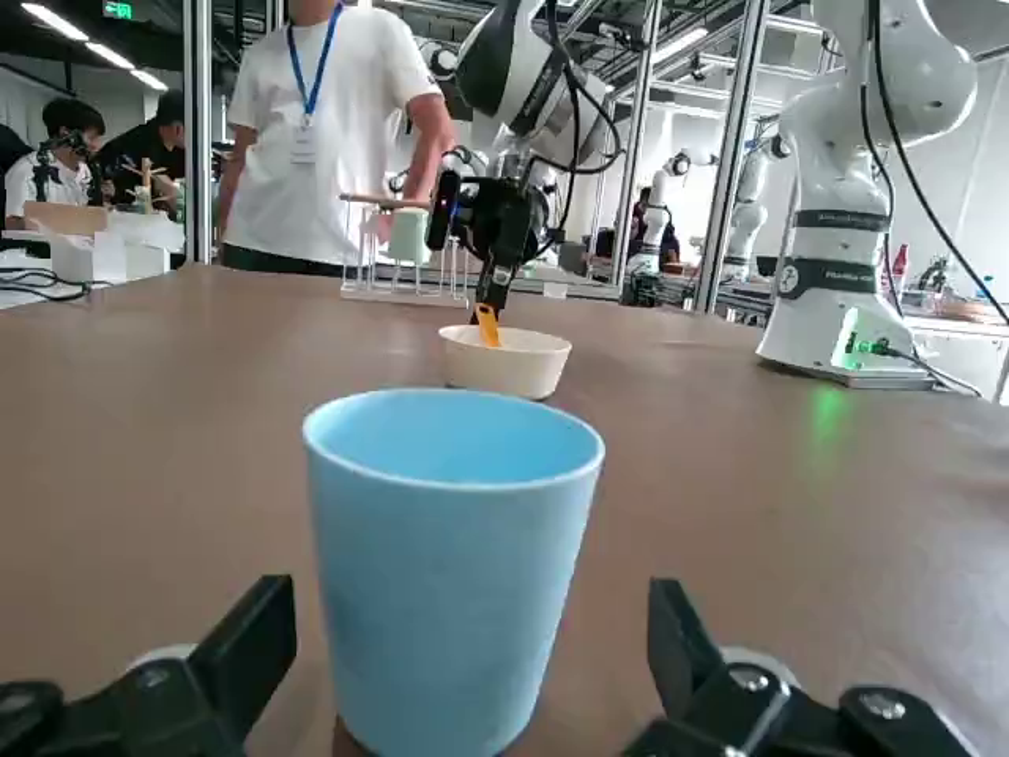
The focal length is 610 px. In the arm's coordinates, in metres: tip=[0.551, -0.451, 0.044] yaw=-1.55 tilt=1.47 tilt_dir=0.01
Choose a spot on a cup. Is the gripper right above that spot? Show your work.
Cup: pixel (450, 570)
Going straight down, the gripper lands at: (461, 743)
Error right in the image ≈ -0.004 m
Error up in the image ≈ -0.021 m (as if seen from straight overhead; perspective puts the point's pixel above the landing spot)
Image right, in the arm's axes = (cos(yaw), sin(yaw)) = (cos(-1.55), sin(-1.55)) = (0.021, -1.000)
Image up, in the arm's axes = (-sin(yaw), cos(yaw)) = (1.000, 0.021)
Move = error right × image right + error up × image up = -0.004 × (0.021, -1.000) + (-0.021) × (1.000, 0.021) = (-0.021, 0.004) m
New position = tip + move = (0.551, -0.451) + (-0.021, 0.004) = (0.530, -0.447) m
Distance to move = √((-0.021)² + 0.004²) = 0.021 m
Lined up (within 0.02 m)? 0.021 ≥ 0.02, so no
